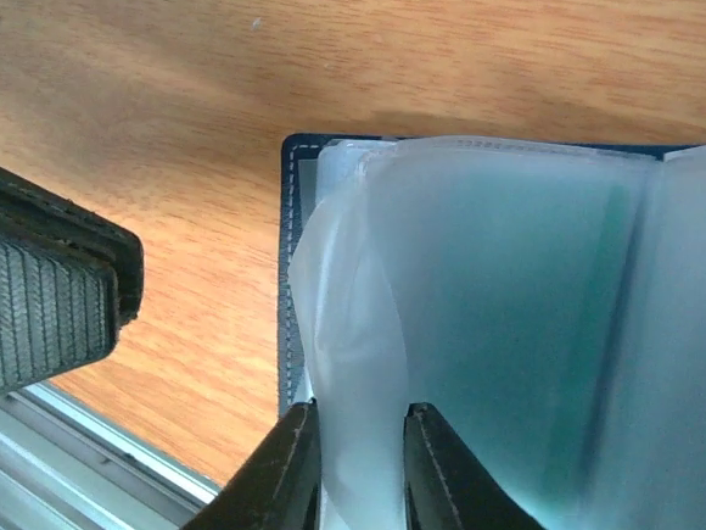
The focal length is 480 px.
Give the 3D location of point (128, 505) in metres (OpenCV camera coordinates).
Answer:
(-0.088, 0.094, 0.188)

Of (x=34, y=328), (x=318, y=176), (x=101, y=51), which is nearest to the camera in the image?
(x=34, y=328)

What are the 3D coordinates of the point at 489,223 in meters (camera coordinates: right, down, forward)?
(0.029, -0.009, 0.101)

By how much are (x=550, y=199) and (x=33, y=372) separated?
0.095 meters

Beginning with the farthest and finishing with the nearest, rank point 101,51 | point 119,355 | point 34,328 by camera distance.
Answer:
point 119,355 → point 101,51 → point 34,328

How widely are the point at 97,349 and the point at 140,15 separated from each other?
111 mm

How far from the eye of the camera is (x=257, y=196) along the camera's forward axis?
13.3 cm

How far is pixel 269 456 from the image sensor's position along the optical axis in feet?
0.232

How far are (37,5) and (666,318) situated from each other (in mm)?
198

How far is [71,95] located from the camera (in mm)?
154

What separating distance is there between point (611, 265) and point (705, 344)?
0.073 ft

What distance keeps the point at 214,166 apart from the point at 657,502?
5.32 inches

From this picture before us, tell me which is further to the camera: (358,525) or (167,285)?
(167,285)

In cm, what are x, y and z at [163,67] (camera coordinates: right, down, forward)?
(-5.5, -5.7, 13.8)

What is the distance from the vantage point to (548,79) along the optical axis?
100mm

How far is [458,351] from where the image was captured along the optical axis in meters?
0.108

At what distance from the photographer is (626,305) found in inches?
3.85

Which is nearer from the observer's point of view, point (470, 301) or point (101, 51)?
point (470, 301)

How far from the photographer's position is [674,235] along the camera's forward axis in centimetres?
9.0

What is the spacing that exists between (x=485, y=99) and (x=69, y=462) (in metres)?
0.209

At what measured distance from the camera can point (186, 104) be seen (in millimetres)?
137

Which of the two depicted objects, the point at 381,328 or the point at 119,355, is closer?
the point at 381,328

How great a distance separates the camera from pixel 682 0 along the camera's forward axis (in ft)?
0.290
